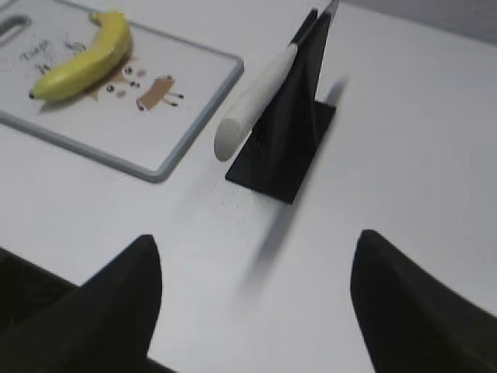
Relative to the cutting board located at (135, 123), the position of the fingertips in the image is lower.
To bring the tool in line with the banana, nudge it left.
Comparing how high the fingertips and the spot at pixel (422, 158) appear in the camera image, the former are lower.
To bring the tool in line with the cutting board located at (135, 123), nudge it left.
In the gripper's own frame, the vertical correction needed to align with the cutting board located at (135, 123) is 56 mm down.
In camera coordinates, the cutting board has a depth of 459 mm.
